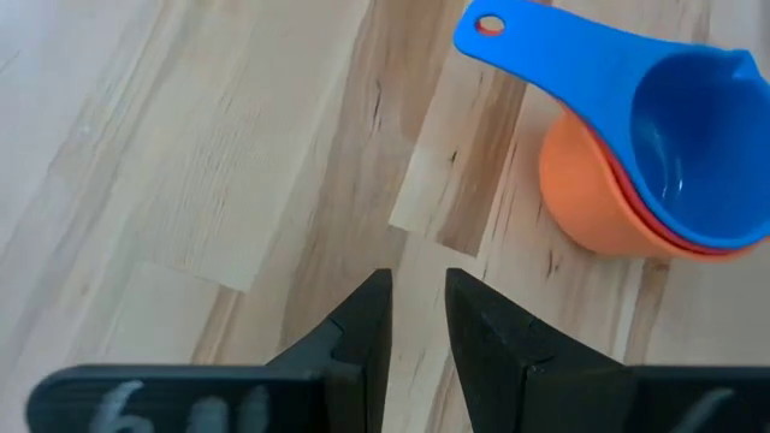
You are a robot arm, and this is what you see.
Prompt: Is the orange cup seen at (591, 206) left or right of the gripper, and by how much? A rough figure will do.
Response: 7 centimeters right.

Prompt: In the wrist-mounted camera's picture, how far above or below the tool's aim does the blue cup seen at (674, 143) appear? A rough figure will do.
Response: 3 centimeters up.

Prompt: Do I correct left or right to get aligned with the blue cup seen at (674, 143)?
Response: Right.

Prompt: Along the approach axis only, how far from the fingertips to the blue cup seen at (674, 143)? A rough figure will do.
Response: ~9 centimeters.

